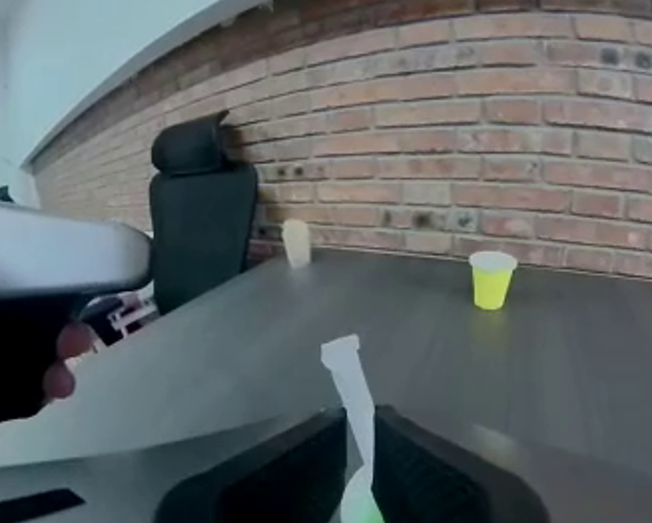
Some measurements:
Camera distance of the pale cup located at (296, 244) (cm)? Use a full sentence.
From where the picture was taken, the pale cup located at (296, 244) is about 67.1 centimeters away.
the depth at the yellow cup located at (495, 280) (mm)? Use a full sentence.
Relative to the camera, the yellow cup located at (495, 280) sits at a depth of 395 millimeters.
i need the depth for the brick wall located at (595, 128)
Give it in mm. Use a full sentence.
From the viewpoint of this photo, the brick wall located at (595, 128) is 398 millimeters away.
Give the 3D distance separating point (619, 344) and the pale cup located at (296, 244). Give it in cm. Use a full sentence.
The vector from point (619, 344) to the pale cup located at (296, 244) has a length of 60.9 centimeters.
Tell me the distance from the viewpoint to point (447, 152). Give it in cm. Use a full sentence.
From the viewpoint of this photo, point (447, 152) is 55.8 centimeters away.
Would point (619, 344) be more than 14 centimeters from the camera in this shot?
Yes
